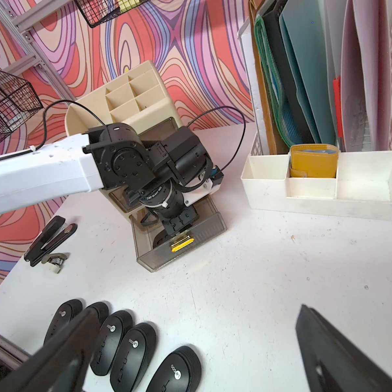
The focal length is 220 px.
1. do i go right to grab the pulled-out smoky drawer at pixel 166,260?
No
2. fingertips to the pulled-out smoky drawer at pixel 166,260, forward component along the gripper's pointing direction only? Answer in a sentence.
Projected onto the approach axis, the distance from the fingertips to the pulled-out smoky drawer at pixel 166,260 comes to 29.7 centimetres.
